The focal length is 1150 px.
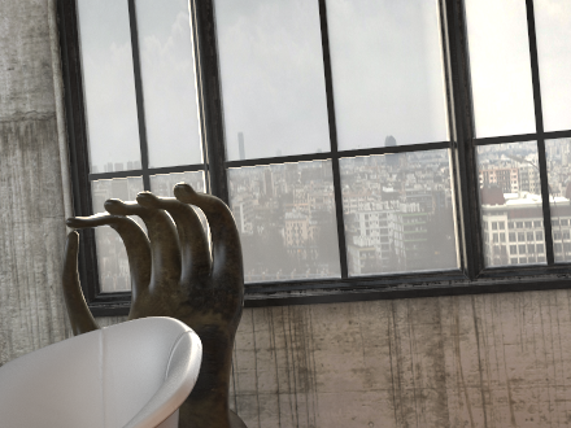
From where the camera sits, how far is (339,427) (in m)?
4.95

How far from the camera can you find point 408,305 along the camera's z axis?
484cm

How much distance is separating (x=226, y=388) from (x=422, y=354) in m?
0.90

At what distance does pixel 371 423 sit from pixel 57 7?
2360 mm

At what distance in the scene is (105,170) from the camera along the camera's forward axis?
5328mm

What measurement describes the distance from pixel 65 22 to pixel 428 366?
7.44 ft

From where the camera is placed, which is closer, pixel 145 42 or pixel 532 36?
pixel 532 36

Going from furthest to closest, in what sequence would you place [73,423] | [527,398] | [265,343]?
[265,343], [527,398], [73,423]

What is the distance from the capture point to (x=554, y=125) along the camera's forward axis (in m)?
4.75

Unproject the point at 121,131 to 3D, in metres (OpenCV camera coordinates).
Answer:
(-0.75, -0.38, 5.30)

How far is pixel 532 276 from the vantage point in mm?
4761

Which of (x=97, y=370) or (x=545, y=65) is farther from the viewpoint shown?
(x=545, y=65)

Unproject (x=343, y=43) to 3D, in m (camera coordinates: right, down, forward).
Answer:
(0.25, -0.74, 4.99)

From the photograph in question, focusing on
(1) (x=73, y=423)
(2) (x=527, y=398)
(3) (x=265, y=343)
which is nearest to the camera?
(1) (x=73, y=423)

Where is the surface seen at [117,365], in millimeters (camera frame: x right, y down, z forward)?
(-574, 517, 3977)

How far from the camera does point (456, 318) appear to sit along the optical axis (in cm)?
479

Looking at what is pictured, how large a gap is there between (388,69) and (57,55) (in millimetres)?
1539

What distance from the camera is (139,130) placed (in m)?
5.26

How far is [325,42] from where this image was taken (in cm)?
500

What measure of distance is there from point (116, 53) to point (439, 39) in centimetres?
149

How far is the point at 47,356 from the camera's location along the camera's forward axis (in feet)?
13.4

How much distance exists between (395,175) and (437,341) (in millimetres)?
734
